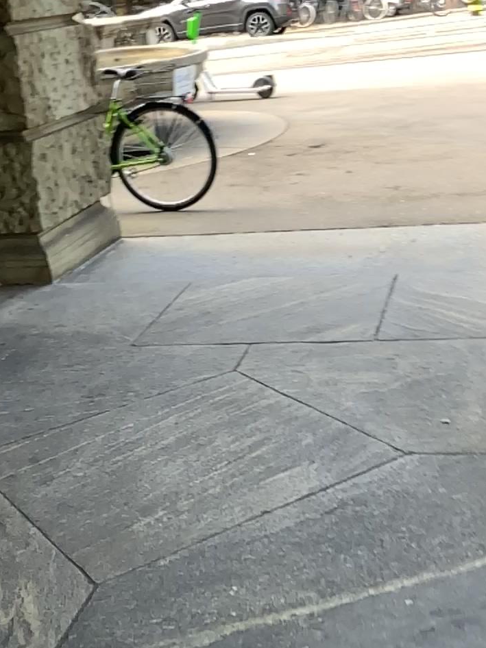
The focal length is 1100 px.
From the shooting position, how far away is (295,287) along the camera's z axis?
491 centimetres

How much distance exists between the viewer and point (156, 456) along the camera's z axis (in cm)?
339

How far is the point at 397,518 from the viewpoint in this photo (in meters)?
2.87

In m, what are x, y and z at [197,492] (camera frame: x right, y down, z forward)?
(-0.12, 0.47, 3.14)

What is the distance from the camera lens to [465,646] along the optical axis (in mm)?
2344

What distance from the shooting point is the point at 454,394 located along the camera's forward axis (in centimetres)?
358

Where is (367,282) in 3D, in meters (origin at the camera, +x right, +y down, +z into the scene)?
(0.56, -0.19, 4.89)

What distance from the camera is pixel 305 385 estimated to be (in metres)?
3.80

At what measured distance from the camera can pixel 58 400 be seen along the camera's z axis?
12.9 ft

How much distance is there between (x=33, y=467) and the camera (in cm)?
342

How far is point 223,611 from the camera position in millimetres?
2578
